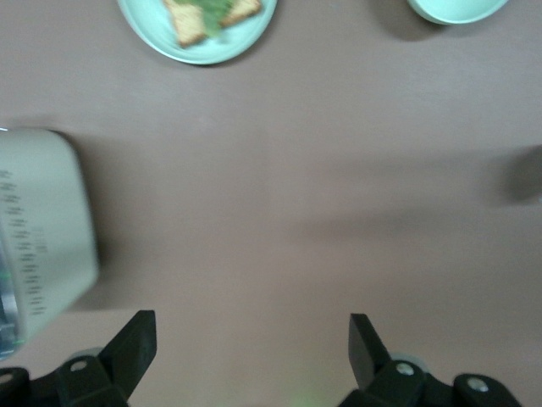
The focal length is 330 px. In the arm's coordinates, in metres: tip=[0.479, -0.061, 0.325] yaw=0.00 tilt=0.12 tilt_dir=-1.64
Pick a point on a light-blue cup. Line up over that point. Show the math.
Light-blue cup: pixel (445, 14)
Spot straight below the gripper: (268, 203)
Gap right in the picture ≈ 0.225 m
Gap up in the picture ≈ 0.243 m
Picture right, in the arm's axes = (cos(yaw), sin(yaw)) = (cos(0.00), sin(0.00)) = (1.000, 0.000)
Picture up, in the arm's axes = (-sin(yaw), cos(yaw)) = (0.000, 1.000)
Move = gap right × picture right + gap up × picture up = 0.225 × (1.000, 0.000) + 0.243 × (0.000, 1.000) = (0.225, 0.243) m
New position = tip + move = (0.479, -0.061) + (0.225, 0.243) = (0.704, 0.182) m
Length of the move = √(0.225² + 0.243²) = 0.331 m
Lined up to begin with (within 0.02 m)? 0.331 ≥ 0.02, so no
